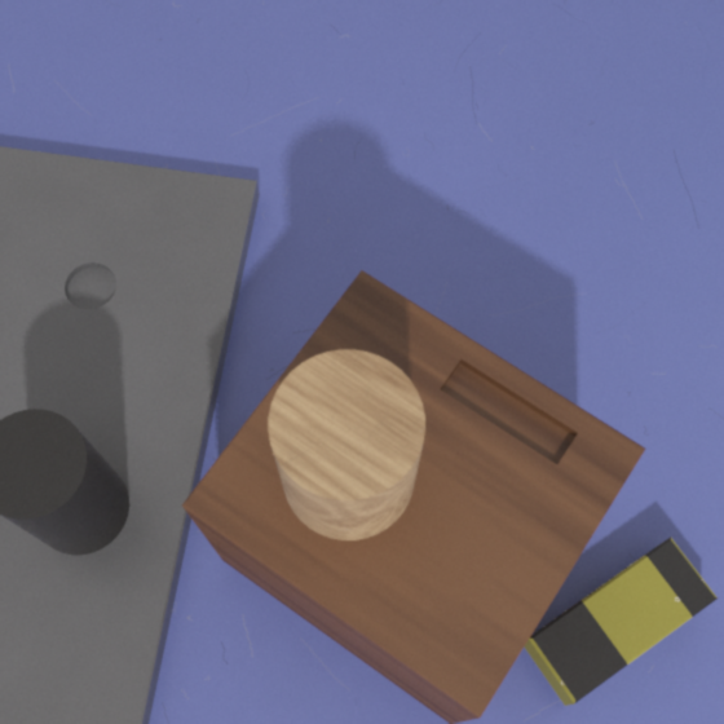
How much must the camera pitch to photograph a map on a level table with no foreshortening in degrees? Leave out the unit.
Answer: 20
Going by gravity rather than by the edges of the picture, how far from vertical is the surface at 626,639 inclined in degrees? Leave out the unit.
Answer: 90
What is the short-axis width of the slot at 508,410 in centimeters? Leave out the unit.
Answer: 1
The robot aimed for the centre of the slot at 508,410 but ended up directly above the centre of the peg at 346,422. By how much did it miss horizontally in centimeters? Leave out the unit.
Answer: 4
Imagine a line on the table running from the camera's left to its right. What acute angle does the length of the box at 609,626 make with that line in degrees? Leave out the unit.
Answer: 34
